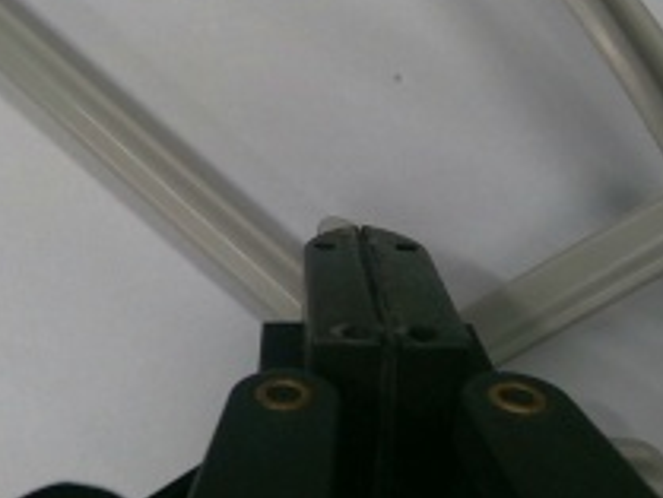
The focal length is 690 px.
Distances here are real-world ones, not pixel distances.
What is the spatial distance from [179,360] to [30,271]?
33 millimetres

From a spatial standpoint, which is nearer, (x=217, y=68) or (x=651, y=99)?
(x=651, y=99)

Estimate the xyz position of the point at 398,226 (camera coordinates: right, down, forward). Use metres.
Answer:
(0.012, -0.004, 0.125)

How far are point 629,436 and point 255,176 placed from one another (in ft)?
0.253

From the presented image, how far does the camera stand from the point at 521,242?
124mm

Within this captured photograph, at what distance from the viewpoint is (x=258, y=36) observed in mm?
137

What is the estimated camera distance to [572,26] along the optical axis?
13.8cm

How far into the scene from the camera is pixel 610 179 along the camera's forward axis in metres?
0.128

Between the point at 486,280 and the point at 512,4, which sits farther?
the point at 512,4

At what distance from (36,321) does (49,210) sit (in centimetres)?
2.1

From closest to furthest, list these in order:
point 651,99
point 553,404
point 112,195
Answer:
point 553,404 < point 651,99 < point 112,195

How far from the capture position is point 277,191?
0.127 metres

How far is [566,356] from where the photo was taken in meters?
0.101

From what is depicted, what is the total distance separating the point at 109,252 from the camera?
12.3 cm

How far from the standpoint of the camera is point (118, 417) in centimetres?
11.4

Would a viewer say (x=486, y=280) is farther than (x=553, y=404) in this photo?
Yes

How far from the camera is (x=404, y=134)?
0.429 ft

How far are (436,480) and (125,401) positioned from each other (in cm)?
6.1

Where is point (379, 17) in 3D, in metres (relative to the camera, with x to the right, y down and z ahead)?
(0.009, -0.047, 0.139)

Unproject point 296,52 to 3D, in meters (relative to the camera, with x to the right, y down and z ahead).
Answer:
(-0.007, -0.039, 0.136)

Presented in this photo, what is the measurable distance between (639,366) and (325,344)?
6.9 centimetres

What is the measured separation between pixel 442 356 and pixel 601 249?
0.037m

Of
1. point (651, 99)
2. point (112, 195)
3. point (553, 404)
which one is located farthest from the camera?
point (112, 195)
